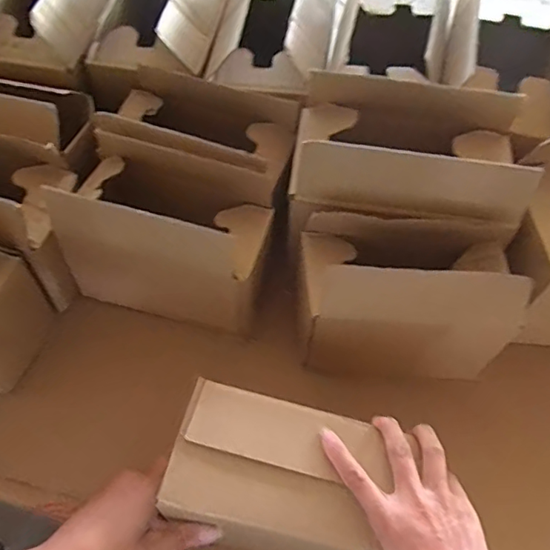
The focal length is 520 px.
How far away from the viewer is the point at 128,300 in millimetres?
622

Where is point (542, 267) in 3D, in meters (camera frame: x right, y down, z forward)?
(0.257, -0.007, 0.498)

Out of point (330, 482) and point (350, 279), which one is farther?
point (350, 279)

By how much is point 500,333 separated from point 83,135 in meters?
0.487

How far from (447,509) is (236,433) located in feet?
0.538

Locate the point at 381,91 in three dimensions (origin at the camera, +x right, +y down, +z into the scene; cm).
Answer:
(10.7, -18.5, 52.5)

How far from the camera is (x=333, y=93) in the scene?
0.540 metres

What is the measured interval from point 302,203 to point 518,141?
0.257 m

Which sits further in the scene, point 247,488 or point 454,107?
point 454,107

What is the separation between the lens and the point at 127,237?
539mm

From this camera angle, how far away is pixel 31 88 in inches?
21.97

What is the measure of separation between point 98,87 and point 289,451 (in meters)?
0.452

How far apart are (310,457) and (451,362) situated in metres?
0.211

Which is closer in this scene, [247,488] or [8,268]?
[247,488]

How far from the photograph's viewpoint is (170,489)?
15.69 inches

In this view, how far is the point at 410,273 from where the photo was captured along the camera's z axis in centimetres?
45.9

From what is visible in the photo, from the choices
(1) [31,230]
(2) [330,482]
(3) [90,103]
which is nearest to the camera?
(2) [330,482]

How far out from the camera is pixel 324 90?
1.776 ft

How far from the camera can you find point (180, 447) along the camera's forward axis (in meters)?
0.409

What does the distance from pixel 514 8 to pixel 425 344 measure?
2337mm

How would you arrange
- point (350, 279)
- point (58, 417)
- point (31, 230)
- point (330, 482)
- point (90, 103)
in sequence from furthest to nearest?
point (58, 417) → point (90, 103) → point (31, 230) → point (350, 279) → point (330, 482)

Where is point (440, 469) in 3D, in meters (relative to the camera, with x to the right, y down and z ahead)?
(0.122, 0.143, 0.385)

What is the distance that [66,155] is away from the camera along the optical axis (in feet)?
1.859
